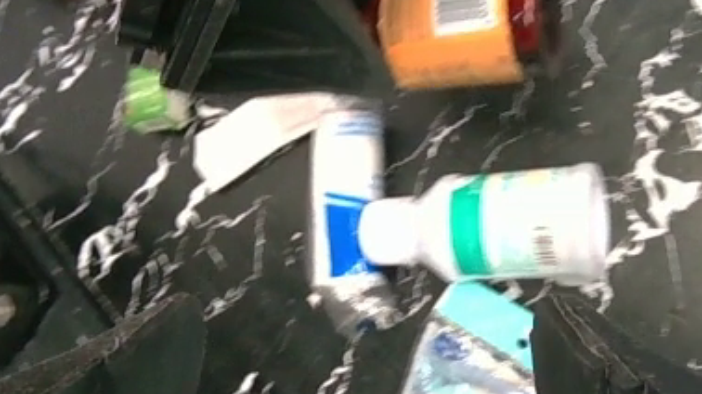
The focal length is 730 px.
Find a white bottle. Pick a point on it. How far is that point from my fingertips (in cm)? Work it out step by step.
Where the fingertips would meet: pixel (366, 306), depth ~ 14.9 cm
White bottle: pixel (526, 225), depth ~ 27.7 cm
Ahead = object depth - fingertip depth = 27.7 - 14.9 = 12.8 cm
Right of the fingertips ~ 5.4 cm
Down from the fingertips ~ -1.6 cm
Distance = sqrt(ahead**2 + right**2 + down**2) = sqrt(12.8**2 + 5.4**2 + (-1.6)**2) = 14.0 cm
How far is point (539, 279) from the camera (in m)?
0.317
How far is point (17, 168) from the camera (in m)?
0.476
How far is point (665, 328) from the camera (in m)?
0.292
